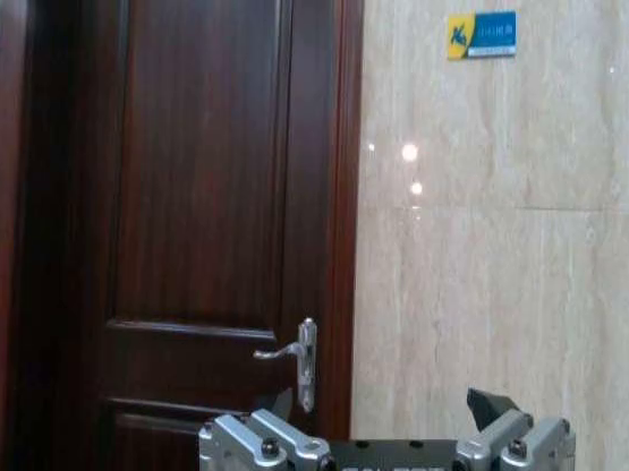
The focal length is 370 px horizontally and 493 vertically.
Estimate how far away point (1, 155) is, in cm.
81.2
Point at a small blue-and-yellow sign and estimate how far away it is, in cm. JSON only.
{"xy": [479, 34], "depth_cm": 67.5}
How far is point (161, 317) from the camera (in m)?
0.86
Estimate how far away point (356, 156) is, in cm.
67.8
